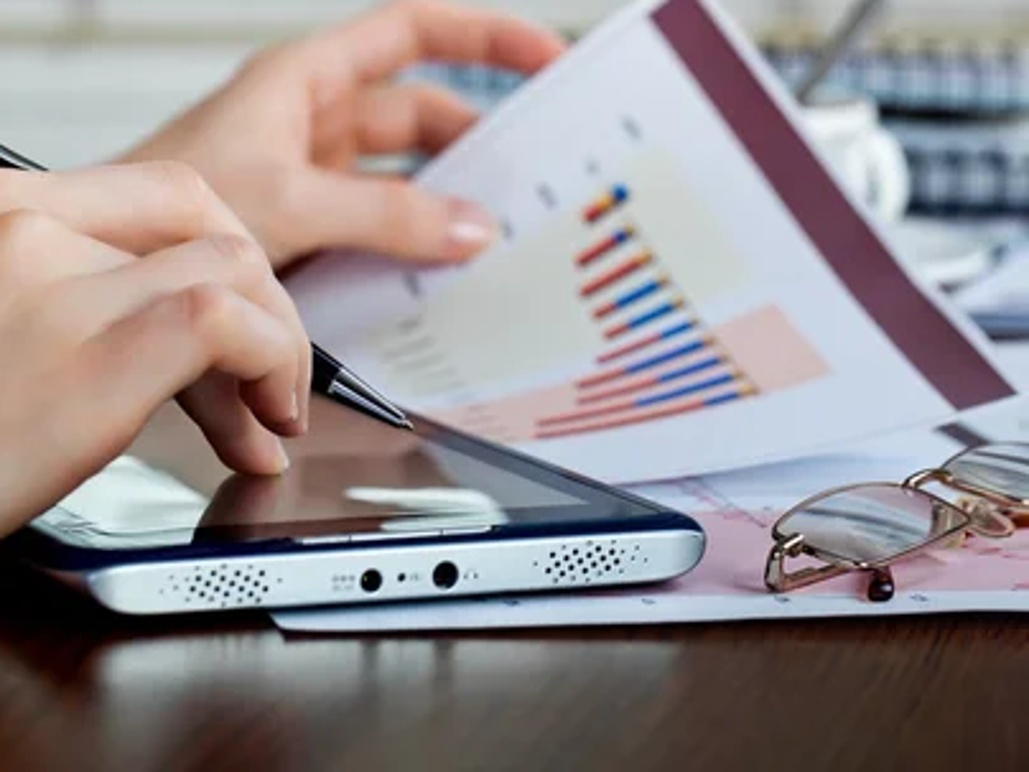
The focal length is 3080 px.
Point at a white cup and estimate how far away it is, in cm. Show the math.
Position in the image: (862, 156)
Edge pixels: (826, 105), (902, 212)
Span in pixels = √((902 - 826)² + (212 - 105)²) = 131 px
Real span ≈ 4.8 cm
Distance from the camera = focal length · real span / span in pixels = 3080 · 4.8 / 131 = 112.9 cm
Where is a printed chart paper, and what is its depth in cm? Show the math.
Position in the image: (655, 276)
Edge pixels: (299, 271), (976, 332)
Span in pixels = √((976 - 299)² + (332 - 271)²) = 680 px
Real span ≈ 19.8 cm
Distance from the camera = focal length · real span / span in pixels = 3080 · 19.8 / 680 = 89.7 cm
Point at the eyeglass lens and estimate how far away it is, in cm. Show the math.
Position in the image: (872, 523)
Edge pixels: (775, 528), (964, 518)
Span in pixels = √((964 - 775)² + (528 - 518)²) = 189 px
Real span ≈ 4.2 cm
Distance from the camera = focal length · real span / span in pixels = 3080 · 4.2 / 189 = 68.4 cm
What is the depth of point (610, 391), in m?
0.855
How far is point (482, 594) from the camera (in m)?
0.678
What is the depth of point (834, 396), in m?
0.821
